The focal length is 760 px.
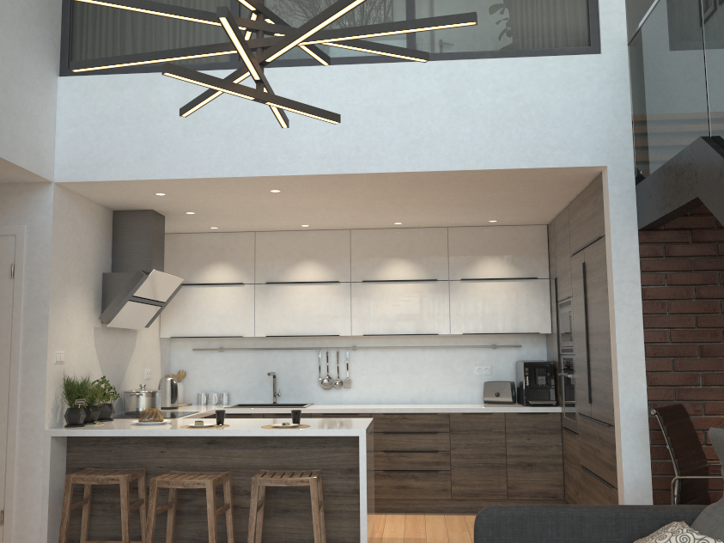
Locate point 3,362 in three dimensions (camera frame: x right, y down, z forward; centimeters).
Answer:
(-224, 57, 472)

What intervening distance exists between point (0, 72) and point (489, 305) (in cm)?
419

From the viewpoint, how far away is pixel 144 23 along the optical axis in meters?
4.95

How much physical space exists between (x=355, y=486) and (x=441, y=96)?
2466mm

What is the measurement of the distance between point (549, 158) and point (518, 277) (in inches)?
84.0

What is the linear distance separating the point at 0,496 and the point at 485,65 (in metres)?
3.98

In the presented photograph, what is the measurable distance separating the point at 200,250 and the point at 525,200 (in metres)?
2.95

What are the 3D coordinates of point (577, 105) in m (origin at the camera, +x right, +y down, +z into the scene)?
(1.31, -1.01, 4.64)

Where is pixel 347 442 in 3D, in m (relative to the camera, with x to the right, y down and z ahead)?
(-0.09, 1.06, 4.75)

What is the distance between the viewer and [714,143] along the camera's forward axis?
3.43 m

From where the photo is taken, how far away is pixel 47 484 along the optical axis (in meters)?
4.62

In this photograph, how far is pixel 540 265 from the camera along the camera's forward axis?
261 inches

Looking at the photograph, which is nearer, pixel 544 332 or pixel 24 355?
pixel 24 355

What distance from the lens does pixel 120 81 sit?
487cm

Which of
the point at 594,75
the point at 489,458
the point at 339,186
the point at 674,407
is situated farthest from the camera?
the point at 489,458

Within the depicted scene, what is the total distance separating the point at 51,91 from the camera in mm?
4820

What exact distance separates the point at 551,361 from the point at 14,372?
413cm

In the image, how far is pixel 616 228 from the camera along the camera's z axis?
4.55 metres

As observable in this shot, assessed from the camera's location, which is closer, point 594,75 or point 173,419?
point 594,75

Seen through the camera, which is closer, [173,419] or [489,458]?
[173,419]

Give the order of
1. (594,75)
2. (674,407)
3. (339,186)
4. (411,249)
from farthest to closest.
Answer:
(411,249) > (339,186) > (594,75) > (674,407)

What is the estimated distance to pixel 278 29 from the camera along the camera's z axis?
213 cm

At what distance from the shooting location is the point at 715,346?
175 inches
